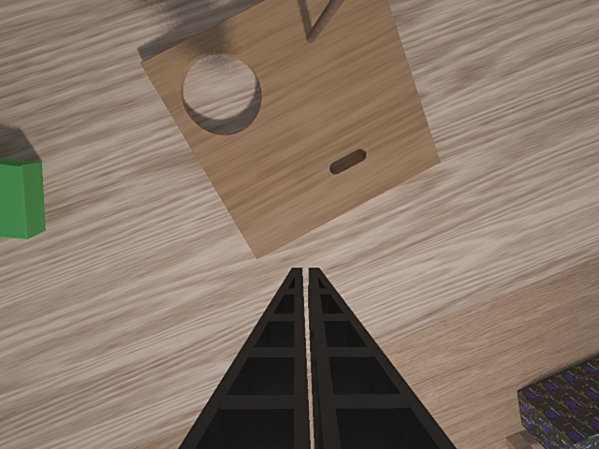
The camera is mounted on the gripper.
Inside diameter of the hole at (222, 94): 0.045 m
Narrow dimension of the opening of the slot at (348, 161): 0.008 m
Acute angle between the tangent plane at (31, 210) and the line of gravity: 0°
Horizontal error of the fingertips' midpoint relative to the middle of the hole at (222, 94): 0.084 m
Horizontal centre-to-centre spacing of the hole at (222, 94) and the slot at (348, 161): 0.085 m
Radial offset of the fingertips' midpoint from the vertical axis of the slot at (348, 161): 0.059 m
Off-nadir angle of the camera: 19°
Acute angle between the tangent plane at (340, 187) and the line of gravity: 90°
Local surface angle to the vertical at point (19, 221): 88°
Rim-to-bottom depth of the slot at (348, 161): 0.007 m
